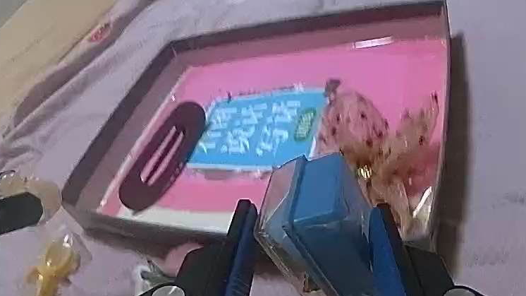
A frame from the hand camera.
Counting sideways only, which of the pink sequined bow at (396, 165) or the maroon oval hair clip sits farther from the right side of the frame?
The maroon oval hair clip

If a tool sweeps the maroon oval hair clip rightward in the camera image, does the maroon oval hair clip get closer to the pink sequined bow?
Yes

